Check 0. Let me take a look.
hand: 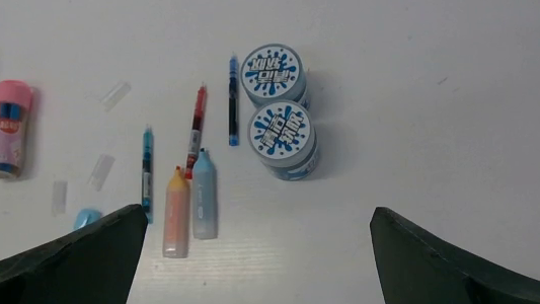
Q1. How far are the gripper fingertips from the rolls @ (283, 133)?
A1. 23.2 centimeters

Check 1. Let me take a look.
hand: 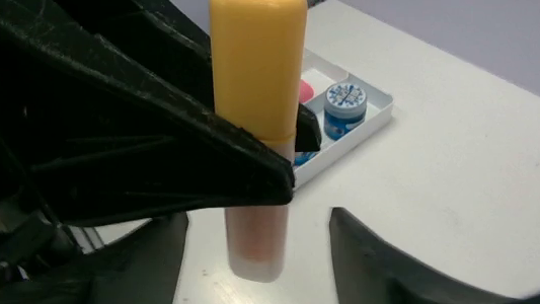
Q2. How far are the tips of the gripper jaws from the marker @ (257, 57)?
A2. 6.8 centimeters

